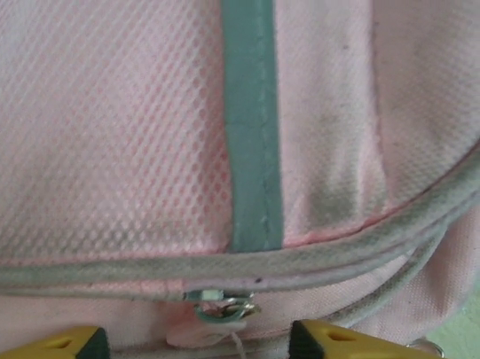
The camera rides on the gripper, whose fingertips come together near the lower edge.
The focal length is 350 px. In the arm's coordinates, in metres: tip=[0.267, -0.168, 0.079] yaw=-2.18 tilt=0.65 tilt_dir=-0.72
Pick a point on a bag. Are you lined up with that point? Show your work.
Bag: at (153, 172)
Where the gripper would land if it went straight down: (200, 341)
Gap right in the image ≈ -0.011 m
Gap up in the image ≈ 0.037 m
Image right, in the arm's axes = (cos(yaw), sin(yaw)) = (cos(-2.18), sin(-2.18)) = (-0.572, -0.820)
Image up, in the arm's axes = (-sin(yaw), cos(yaw)) = (0.820, -0.572)
Move = gap right · image right + gap up · image up = -0.011 · (-0.572, -0.820) + 0.037 · (0.820, -0.572) = (0.037, -0.012) m
Goal = tip + move = (0.267, -0.168) + (0.037, -0.012) = (0.304, -0.180) m
Distance to move = √(0.037² + (-0.012)²) = 0.039 m
Lined up (within 0.02 m)? 0.039 ≥ 0.02, so no
